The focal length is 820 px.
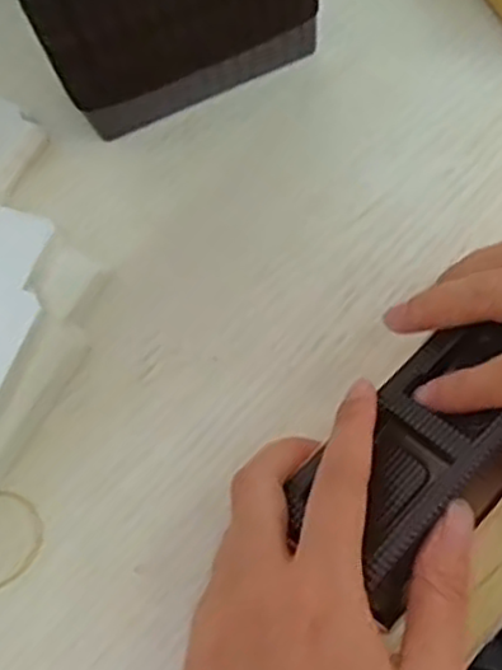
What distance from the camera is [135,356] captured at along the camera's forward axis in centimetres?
33.9

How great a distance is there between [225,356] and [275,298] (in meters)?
0.032

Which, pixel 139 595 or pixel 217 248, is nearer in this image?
pixel 139 595

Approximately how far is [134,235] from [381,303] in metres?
0.108

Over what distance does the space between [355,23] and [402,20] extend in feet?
0.074

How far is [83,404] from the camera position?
0.336m

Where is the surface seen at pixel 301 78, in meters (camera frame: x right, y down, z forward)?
(0.024, -0.120, 0.375)

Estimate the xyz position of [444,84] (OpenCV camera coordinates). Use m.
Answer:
(0.090, -0.116, 0.366)

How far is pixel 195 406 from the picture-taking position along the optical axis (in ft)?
1.082

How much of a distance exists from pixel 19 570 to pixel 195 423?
80 mm

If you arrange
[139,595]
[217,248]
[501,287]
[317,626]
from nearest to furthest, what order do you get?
[317,626] → [501,287] → [139,595] → [217,248]

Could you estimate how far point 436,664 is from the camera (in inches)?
9.41

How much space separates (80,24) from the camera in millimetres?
308

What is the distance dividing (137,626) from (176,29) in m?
0.225

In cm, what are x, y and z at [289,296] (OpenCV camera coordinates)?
(1.7, -1.6, 34.1)

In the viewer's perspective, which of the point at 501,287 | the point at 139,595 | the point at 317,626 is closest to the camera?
the point at 317,626

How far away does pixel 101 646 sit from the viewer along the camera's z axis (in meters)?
0.307

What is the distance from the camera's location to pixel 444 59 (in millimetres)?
370

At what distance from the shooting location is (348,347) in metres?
0.329

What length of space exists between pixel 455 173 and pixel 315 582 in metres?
0.190

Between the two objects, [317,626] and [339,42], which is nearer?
[317,626]

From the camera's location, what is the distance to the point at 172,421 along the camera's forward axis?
329mm

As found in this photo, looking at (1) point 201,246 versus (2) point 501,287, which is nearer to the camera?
(2) point 501,287
